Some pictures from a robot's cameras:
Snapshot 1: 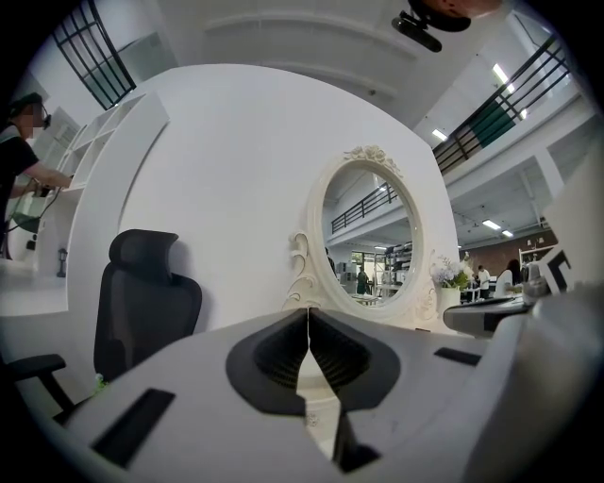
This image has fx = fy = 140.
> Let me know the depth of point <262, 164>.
0.535 m
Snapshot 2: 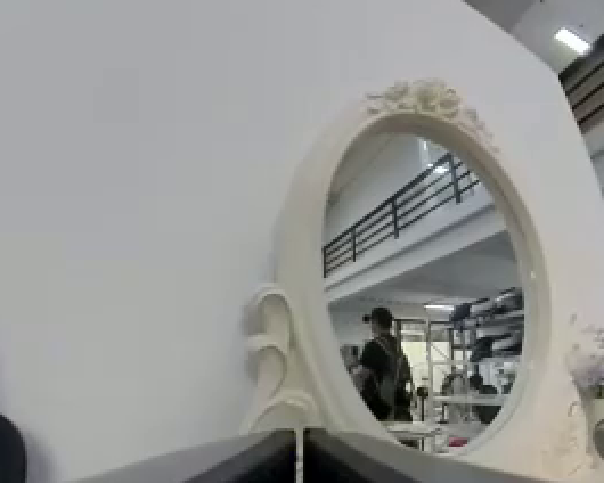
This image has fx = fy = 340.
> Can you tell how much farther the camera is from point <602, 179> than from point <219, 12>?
1.593 m
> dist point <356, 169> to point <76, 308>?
0.476 m
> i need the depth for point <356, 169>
0.561 m
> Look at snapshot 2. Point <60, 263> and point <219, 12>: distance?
0.595 m
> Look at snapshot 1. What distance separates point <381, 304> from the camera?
0.449 m
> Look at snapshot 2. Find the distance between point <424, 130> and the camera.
0.630 m
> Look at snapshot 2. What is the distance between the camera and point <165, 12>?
0.628 m
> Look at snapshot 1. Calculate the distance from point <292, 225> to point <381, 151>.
0.512 m
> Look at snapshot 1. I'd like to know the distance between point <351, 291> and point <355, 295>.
0.022 m
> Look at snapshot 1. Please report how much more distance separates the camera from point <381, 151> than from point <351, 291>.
0.083 m
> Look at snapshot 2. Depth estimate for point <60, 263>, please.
0.433 m
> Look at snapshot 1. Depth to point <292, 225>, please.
0.509 m
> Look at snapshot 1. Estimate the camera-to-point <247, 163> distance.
0.529 m
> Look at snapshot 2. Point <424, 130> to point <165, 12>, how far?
0.585 m
